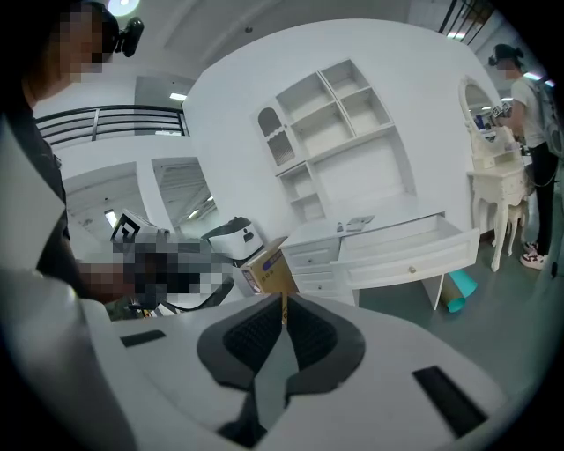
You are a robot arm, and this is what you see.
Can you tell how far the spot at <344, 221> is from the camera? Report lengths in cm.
It's roughly 85.4 centimetres from the lens.
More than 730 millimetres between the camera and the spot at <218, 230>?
Yes
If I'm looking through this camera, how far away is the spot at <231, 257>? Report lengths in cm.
126.5 centimetres from the camera.
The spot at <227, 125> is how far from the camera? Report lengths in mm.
I'd say 1450 millimetres.
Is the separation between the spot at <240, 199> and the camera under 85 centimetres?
No
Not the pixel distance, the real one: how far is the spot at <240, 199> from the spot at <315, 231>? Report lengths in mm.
approx 1235 millimetres
